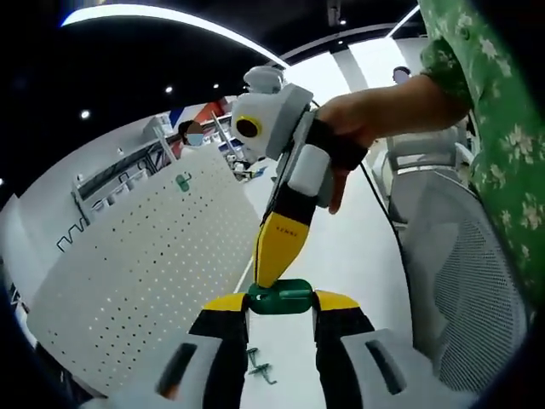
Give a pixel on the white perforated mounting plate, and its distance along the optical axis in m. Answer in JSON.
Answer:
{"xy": [136, 264], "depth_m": 0.253}

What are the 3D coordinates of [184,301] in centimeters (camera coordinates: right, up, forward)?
(-20.3, -20.3, 32.0)

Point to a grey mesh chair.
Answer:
(464,290)

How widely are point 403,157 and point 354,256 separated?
97.0 cm

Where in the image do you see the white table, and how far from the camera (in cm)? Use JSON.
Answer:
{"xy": [358, 256], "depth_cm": 37.6}

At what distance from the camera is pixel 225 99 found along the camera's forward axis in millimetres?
4258

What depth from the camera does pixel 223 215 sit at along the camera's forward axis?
0.50m

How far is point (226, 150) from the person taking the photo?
3.79 meters

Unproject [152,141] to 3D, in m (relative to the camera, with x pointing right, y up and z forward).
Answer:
(-1.808, 0.987, 2.037)

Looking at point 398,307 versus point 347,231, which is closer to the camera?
point 398,307

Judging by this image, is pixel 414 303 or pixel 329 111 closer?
pixel 329 111

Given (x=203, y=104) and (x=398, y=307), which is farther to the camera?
(x=203, y=104)

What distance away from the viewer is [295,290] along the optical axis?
0.11 m

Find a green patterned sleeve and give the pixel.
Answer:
[498, 136]

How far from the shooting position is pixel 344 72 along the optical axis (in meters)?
3.75

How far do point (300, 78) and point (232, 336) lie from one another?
5988mm

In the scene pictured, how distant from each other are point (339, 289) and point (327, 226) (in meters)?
0.23

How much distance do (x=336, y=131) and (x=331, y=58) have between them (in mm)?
5688

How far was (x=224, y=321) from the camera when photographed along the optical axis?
7.1 cm

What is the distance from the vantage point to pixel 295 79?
4508mm

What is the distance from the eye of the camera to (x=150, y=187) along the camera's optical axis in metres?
0.32
